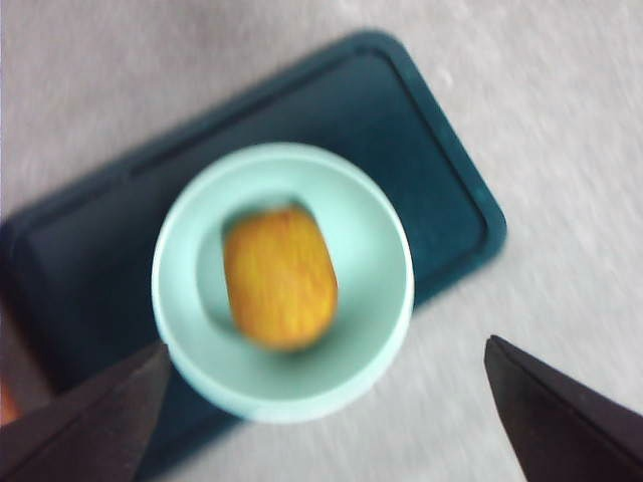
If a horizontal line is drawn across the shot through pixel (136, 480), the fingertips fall above it.
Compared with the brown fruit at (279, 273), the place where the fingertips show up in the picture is lower.
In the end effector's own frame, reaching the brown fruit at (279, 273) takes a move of 25mm left, 22mm down and 99mm forward.
